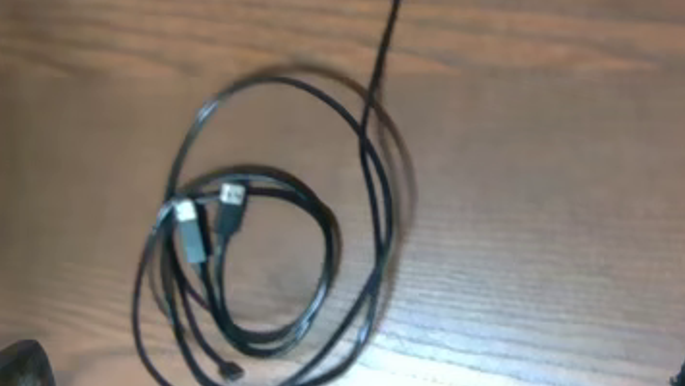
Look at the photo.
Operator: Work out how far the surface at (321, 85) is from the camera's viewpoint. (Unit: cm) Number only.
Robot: 37.8
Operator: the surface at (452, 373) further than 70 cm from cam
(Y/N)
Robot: N
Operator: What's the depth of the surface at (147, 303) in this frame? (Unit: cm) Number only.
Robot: 42.1
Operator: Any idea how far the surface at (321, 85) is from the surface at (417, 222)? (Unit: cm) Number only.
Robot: 10.1
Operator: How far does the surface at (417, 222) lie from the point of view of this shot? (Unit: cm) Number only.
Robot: 35.9
